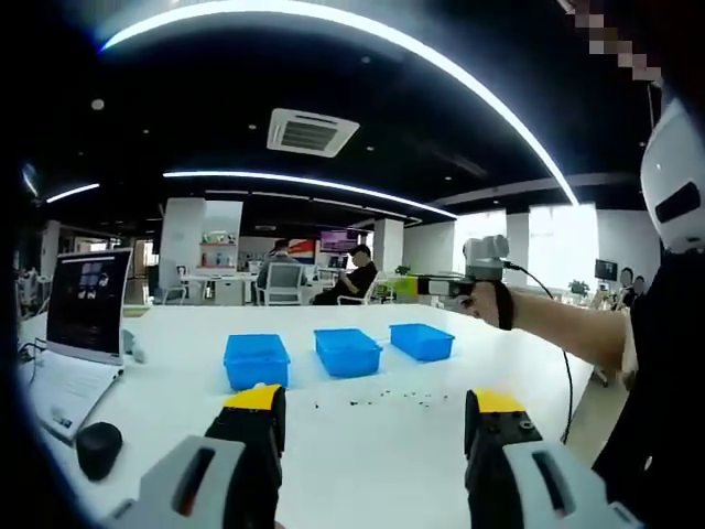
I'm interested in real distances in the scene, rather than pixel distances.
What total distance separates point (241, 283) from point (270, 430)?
3.27 metres

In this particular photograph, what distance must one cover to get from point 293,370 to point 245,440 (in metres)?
0.41

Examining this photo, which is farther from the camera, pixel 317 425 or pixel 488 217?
pixel 488 217

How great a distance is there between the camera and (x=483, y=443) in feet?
0.20

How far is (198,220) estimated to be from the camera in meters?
3.58

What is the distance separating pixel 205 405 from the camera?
0.834 feet

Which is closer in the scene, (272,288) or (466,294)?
(466,294)

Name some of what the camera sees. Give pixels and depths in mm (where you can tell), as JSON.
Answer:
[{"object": "open laptop", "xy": [79, 331]}, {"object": "black mouse", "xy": [97, 447]}, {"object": "white table", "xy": [364, 441], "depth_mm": 248}]

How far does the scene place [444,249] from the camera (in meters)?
5.03

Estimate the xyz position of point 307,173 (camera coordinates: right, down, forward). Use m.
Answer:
(-1.005, -1.854, 3.431)

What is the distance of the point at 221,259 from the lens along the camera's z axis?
3357 millimetres

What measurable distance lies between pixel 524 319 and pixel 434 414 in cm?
20.1

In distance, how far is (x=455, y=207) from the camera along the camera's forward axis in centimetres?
463.0

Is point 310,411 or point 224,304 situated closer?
point 310,411

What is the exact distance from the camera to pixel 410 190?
411.8 centimetres

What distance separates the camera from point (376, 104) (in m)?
1.76

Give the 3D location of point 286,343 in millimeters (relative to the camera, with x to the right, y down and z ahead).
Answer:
(-225, 159, 598)

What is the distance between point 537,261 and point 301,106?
14.830ft
